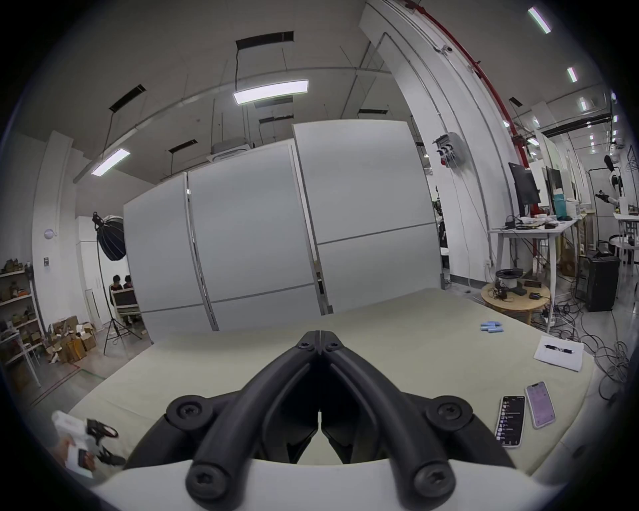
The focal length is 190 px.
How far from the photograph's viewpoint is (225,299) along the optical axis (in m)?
1.451

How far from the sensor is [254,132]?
19.334 feet

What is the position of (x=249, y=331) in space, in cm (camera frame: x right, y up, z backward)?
(-42.6, -46.3, -104.9)

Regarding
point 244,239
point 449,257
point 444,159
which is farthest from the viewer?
point 449,257

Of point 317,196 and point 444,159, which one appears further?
point 444,159

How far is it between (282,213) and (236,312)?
0.913m

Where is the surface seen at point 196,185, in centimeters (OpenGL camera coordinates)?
(-108.6, 62.6, -137.0)

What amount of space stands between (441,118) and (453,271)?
1.971 m

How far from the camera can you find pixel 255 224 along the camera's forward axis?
1436 millimetres

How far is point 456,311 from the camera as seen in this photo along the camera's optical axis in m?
0.739

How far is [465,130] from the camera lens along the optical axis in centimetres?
135.3

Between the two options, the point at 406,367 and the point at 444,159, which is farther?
the point at 444,159

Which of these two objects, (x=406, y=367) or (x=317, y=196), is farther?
(x=317, y=196)

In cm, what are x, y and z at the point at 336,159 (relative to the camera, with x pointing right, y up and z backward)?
(14.6, 80.9, -144.7)

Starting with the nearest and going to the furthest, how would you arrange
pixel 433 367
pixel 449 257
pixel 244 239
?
1. pixel 433 367
2. pixel 244 239
3. pixel 449 257

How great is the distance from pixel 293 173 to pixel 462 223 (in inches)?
77.29

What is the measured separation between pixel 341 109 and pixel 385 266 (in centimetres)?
675.3

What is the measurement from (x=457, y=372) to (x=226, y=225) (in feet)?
5.471

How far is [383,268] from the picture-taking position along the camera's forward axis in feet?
5.035

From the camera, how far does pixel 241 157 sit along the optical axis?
1388 mm

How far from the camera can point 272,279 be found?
147.2 centimetres

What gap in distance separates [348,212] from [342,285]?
23.20 inches

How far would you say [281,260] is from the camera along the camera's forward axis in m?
1.469
